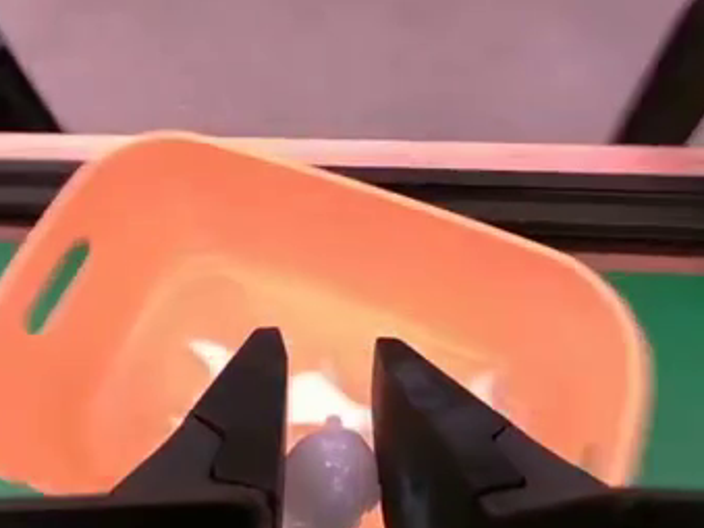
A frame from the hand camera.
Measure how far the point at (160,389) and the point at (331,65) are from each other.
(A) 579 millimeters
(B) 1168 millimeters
(B)
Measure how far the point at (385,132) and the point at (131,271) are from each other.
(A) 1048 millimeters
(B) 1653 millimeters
(A)
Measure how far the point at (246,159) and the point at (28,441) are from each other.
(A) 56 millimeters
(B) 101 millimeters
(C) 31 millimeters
(B)
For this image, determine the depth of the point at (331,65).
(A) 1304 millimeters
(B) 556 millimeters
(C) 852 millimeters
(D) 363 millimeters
(A)
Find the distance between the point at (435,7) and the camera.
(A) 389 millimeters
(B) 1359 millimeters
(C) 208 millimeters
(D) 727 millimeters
(B)
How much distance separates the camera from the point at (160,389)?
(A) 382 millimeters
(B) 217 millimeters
(B)
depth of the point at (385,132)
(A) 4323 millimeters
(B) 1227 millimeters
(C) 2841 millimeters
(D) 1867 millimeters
(B)
